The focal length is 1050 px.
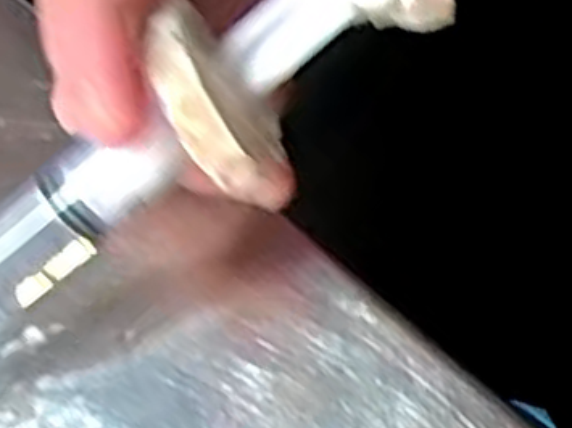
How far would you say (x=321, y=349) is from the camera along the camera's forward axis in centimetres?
29.2

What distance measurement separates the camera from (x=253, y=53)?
0.661 feet

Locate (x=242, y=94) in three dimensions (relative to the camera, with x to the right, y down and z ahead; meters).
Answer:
(-0.008, -0.022, 0.202)

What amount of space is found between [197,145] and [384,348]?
138 mm

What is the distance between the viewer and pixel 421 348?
308 mm

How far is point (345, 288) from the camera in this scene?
11.68 inches

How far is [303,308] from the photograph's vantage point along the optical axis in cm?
28.9

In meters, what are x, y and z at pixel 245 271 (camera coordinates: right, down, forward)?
(-0.010, 0.015, 0.279)

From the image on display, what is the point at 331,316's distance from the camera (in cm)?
29.3

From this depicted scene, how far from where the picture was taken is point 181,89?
0.180m

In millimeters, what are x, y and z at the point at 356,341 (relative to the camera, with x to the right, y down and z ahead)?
(21, 37, 297)

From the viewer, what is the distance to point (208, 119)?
180mm

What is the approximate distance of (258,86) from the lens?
0.201 meters

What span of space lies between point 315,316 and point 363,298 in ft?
0.057
